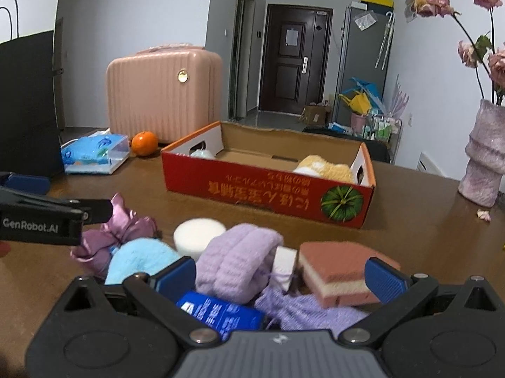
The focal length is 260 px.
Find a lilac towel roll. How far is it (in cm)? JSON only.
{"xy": [234, 266], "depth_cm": 21.9}
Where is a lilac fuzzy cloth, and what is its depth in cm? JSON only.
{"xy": [301, 312], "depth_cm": 19.2}
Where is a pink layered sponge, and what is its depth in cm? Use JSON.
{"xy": [332, 266], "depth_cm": 20.3}
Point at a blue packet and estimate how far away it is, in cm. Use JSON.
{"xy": [224, 317], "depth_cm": 19.3}
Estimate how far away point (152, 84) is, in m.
0.516
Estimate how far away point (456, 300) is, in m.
0.064
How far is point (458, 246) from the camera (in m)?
0.345
